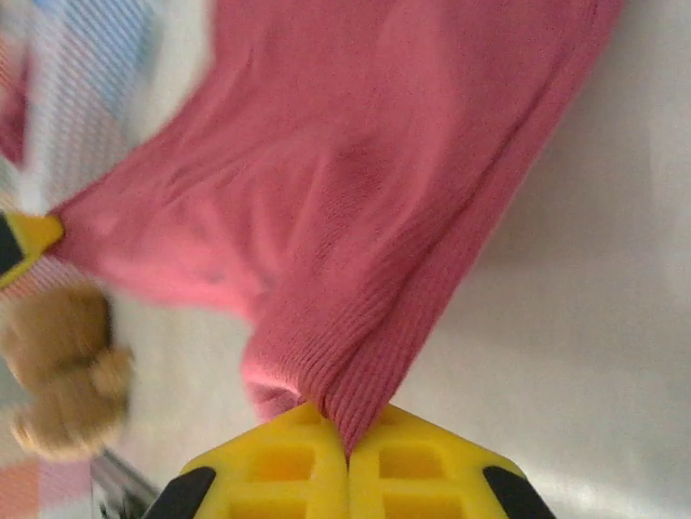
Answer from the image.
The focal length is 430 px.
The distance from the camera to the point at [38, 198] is 48.3 cm.
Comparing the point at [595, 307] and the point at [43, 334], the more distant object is the point at [43, 334].
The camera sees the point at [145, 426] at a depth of 52.5 cm.
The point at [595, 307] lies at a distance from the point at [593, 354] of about 1.8 cm.
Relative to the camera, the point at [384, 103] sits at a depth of 21.0 cm.
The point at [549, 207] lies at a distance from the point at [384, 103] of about 9.3 cm.
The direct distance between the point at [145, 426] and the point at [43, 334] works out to 18.7 cm.
